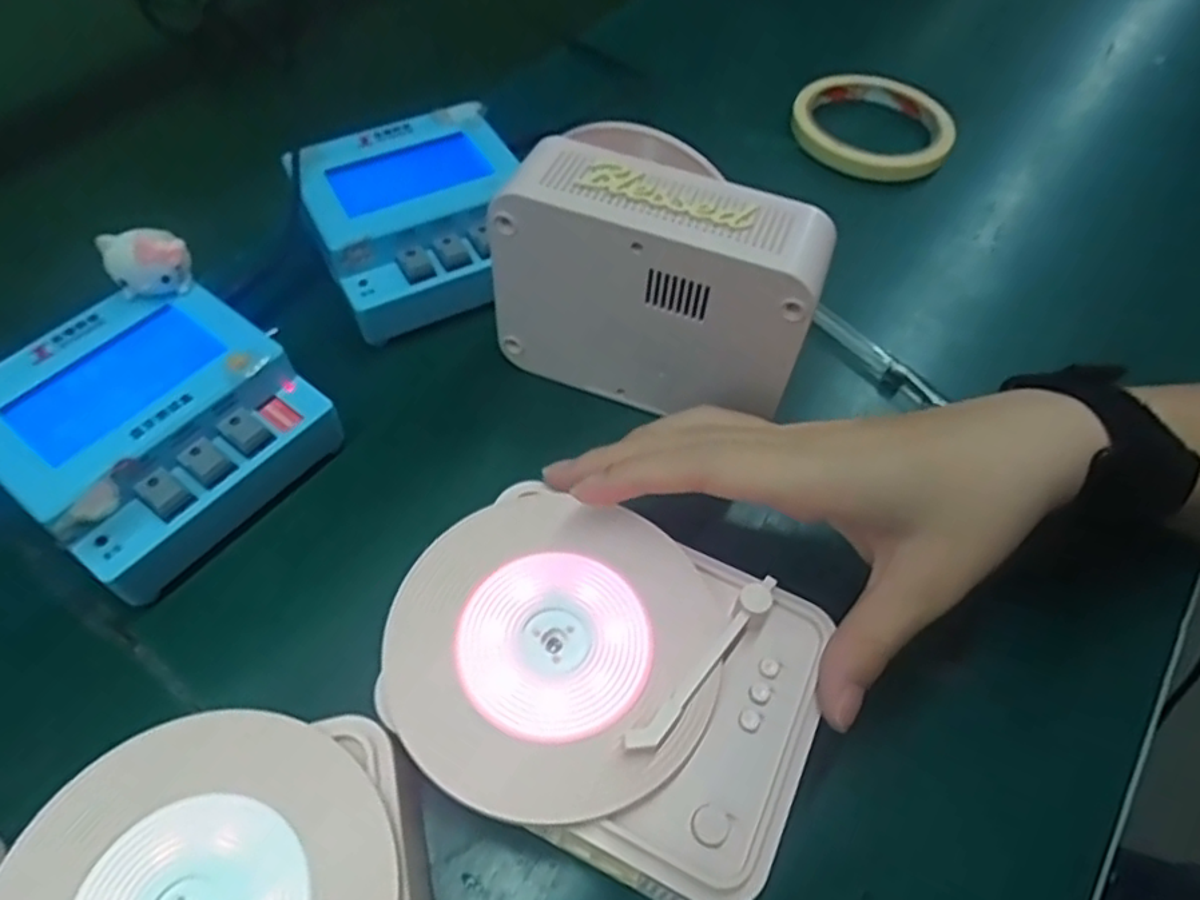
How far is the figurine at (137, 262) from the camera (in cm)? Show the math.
Opposite edges: (102, 261), (191, 261)
Actual size ≈ 3.5 cm
Size in pixels = 191 - 102 = 89 px
Focal length ≈ 760 px
Depth = focal length × actual size / size in pixels = 760 × 3.5 / 89 = 29.9 cm
